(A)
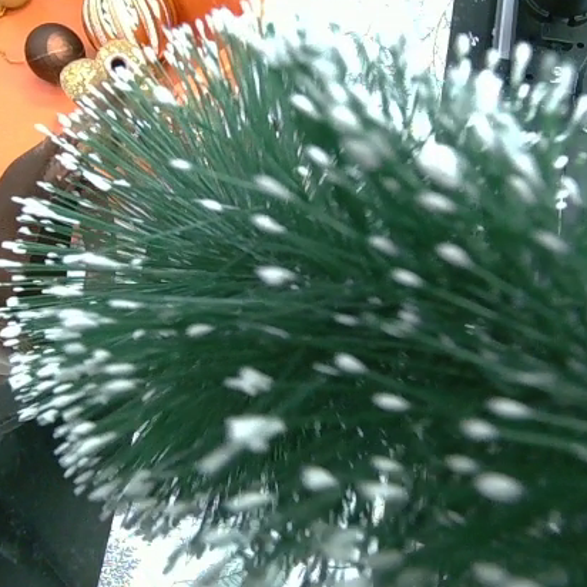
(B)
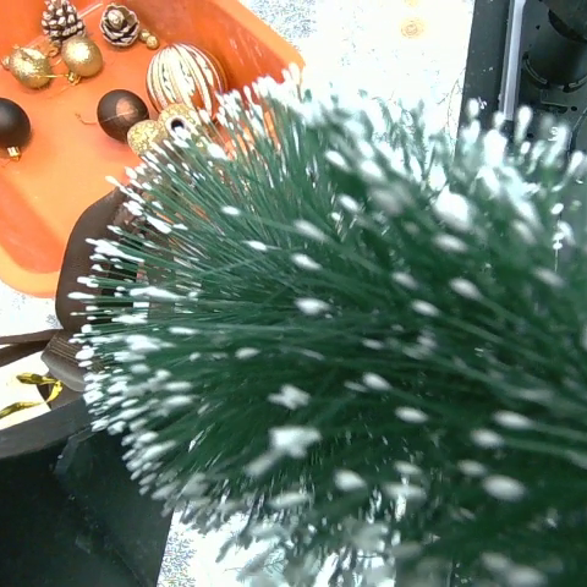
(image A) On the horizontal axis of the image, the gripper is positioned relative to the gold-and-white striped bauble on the right.
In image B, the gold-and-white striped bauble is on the left.
